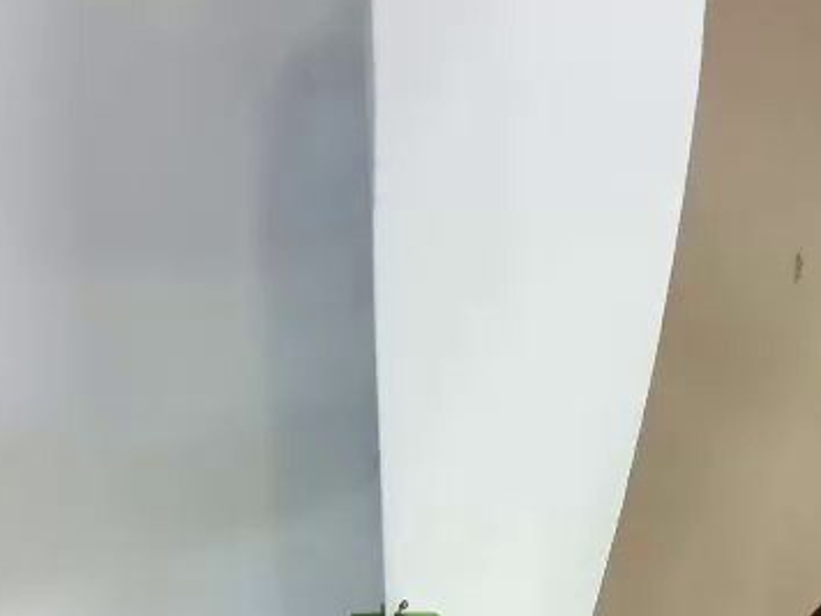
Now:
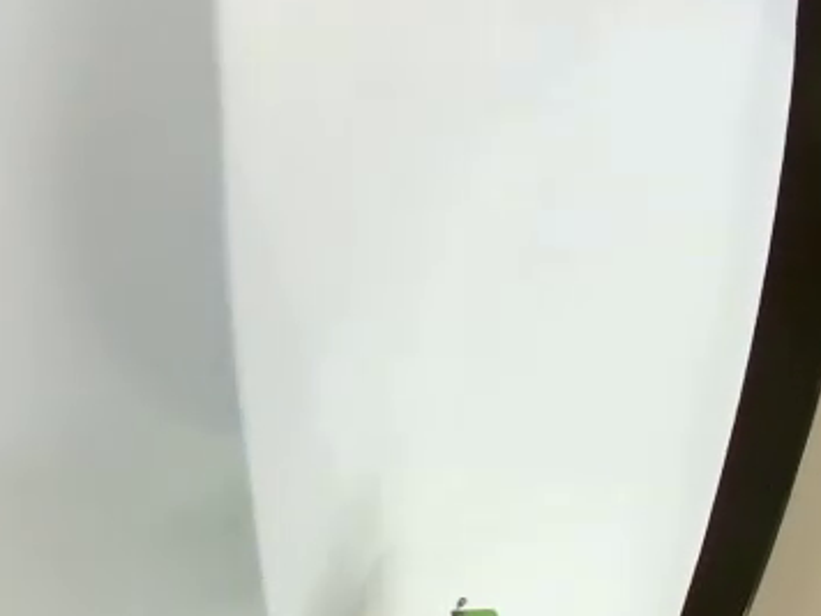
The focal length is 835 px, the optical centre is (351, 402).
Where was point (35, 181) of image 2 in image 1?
out of view
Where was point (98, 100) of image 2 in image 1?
out of view
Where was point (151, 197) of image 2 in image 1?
out of view
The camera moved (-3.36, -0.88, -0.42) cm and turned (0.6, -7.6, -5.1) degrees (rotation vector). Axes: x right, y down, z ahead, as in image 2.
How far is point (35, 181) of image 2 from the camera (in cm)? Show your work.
In image 1: out of view, so can't triangulate
Estimated depth ≈ 13.3 cm
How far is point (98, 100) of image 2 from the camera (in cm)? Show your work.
In image 1: out of view, so can't triangulate
Estimated depth ≈ 13.2 cm
